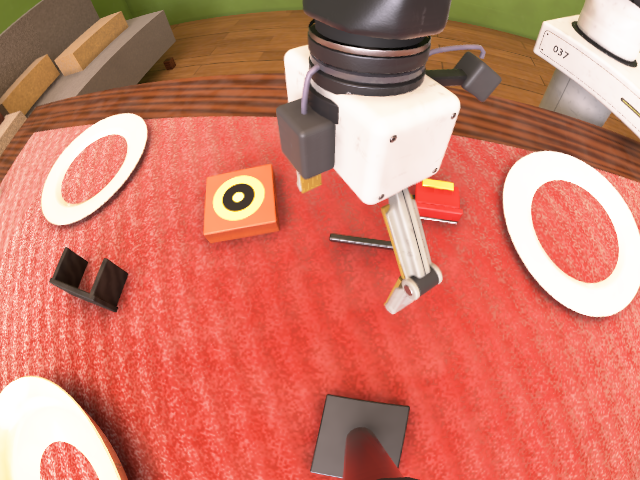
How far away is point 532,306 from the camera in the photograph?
12.15 inches

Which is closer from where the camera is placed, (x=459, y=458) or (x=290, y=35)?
(x=459, y=458)

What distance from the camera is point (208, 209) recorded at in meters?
0.38

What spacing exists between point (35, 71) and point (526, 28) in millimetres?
3583

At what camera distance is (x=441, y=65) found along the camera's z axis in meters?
1.74

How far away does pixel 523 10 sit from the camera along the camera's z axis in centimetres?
175.6

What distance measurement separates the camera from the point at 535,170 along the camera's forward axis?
386 millimetres

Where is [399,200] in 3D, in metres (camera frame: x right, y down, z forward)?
(0.048, -0.024, 0.191)

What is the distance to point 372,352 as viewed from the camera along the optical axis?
308 mm

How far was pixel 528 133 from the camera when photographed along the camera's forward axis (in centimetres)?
44.1

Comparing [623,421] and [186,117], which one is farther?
[186,117]

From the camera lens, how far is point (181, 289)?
0.36m

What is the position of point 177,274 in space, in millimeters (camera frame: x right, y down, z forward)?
(-174, 42, 367)

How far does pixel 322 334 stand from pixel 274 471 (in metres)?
0.15

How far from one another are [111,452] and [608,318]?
594 mm

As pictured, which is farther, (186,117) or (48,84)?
(48,84)

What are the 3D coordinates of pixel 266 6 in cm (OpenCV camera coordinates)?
(-46.9, -204.8, 228.9)

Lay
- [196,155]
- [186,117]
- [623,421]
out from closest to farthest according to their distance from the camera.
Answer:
[623,421] < [196,155] < [186,117]

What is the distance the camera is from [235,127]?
0.48m

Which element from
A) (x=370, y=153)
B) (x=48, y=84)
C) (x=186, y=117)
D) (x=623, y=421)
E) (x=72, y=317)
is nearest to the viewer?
(x=370, y=153)

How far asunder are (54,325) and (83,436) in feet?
0.56

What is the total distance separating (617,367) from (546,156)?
0.32 meters

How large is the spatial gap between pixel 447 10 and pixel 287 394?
1.072ft
